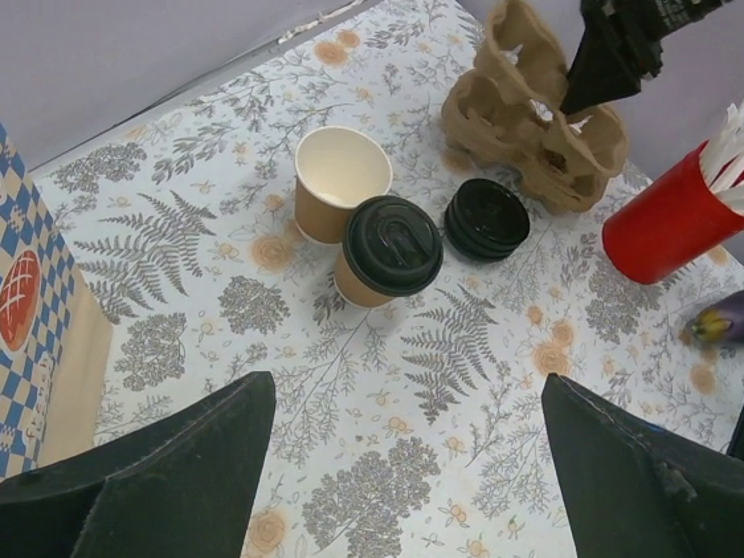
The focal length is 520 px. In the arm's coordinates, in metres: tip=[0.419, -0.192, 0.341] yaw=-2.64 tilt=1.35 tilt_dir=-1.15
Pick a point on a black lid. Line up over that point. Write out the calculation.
Black lid: at (392, 241)
Going straight down, the gripper lands at: (278, 510)
Error right in the image ~ 0.055 m
Error up in the image ~ 0.198 m
Image right, in the arm's axes = (cos(yaw), sin(yaw)) = (cos(-2.64), sin(-2.64)) = (-0.877, -0.481)
Image up, in the arm's axes = (-sin(yaw), cos(yaw)) = (0.481, -0.877)
Move = error right * image right + error up * image up = 0.055 * (-0.877, -0.481) + 0.198 * (0.481, -0.877) = (0.047, -0.200) m
New position = tip + move = (0.419, -0.192) + (0.047, -0.200) = (0.466, -0.392) m
Length of the move = sqrt(0.047**2 + (-0.200)**2) = 0.205 m
Lined up before moving (within 0.02 m)? 0.205 >= 0.02, so no
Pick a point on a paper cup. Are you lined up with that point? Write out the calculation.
Paper cup: at (342, 166)
Going straight down, the gripper lands at: (278, 510)
Error right in the image ~ 0.011 m
Error up in the image ~ 0.285 m
Image right, in the arm's axes = (cos(yaw), sin(yaw)) = (cos(-2.64), sin(-2.64)) = (-0.877, -0.481)
Image up, in the arm's axes = (-sin(yaw), cos(yaw)) = (0.481, -0.877)
Move = error right * image right + error up * image up = 0.011 * (-0.877, -0.481) + 0.285 * (0.481, -0.877) = (0.127, -0.255) m
New position = tip + move = (0.419, -0.192) + (0.127, -0.255) = (0.546, -0.447) m
Length of the move = sqrt(0.127**2 + (-0.255)**2) = 0.285 m
Lined up (within 0.02 m)? 0.285 >= 0.02, so no
